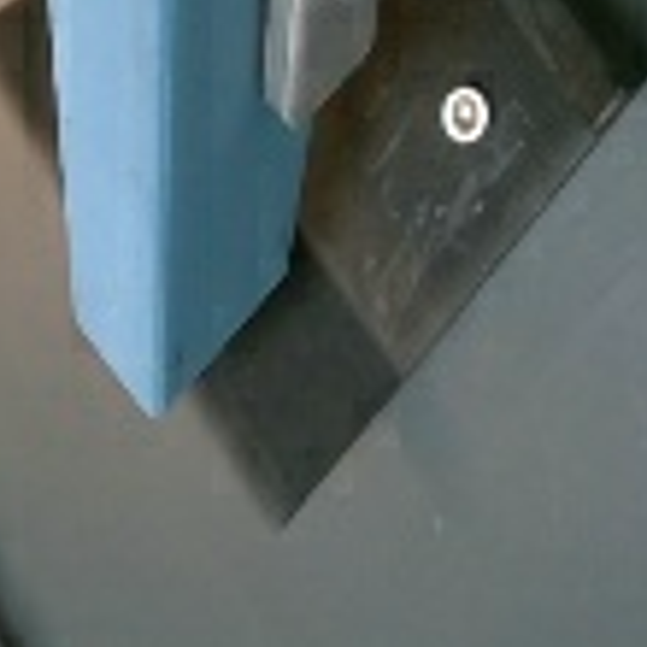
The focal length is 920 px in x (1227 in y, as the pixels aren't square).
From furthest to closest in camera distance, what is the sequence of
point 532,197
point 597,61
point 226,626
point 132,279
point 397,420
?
point 226,626
point 397,420
point 532,197
point 132,279
point 597,61

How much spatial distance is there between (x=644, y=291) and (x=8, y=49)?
0.155 m

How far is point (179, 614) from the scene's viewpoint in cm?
27.2

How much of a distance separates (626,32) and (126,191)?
0.377 feet

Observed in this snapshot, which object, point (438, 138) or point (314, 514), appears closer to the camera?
point (438, 138)

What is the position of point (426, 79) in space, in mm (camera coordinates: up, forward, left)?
(42, 211, -23)

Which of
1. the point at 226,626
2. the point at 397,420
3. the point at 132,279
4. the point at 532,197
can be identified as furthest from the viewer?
the point at 226,626

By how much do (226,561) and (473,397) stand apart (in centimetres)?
8.0

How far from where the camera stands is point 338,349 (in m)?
0.223

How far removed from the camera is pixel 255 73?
0.464 ft

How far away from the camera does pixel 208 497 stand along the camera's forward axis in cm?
26.1

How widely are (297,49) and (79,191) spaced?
4.9 centimetres

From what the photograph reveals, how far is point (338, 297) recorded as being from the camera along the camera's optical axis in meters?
0.227

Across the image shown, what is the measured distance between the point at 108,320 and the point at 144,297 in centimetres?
1.8

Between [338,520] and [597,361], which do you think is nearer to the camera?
[597,361]

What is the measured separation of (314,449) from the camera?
0.705 ft

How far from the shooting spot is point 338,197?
0.734 feet

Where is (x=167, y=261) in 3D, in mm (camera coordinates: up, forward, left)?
(8, 154, 26)

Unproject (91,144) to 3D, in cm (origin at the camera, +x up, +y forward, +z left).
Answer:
(2.2, 14.5, 3.8)

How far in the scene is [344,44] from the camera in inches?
5.37

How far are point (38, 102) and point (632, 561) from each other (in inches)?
6.28

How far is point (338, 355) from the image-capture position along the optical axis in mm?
223
